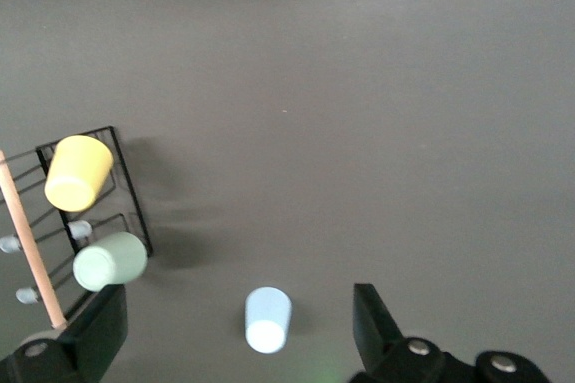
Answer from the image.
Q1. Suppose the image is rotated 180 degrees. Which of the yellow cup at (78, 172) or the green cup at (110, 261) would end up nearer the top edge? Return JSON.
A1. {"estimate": "the green cup"}

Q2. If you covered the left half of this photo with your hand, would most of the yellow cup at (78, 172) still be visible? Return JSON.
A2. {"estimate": "no"}

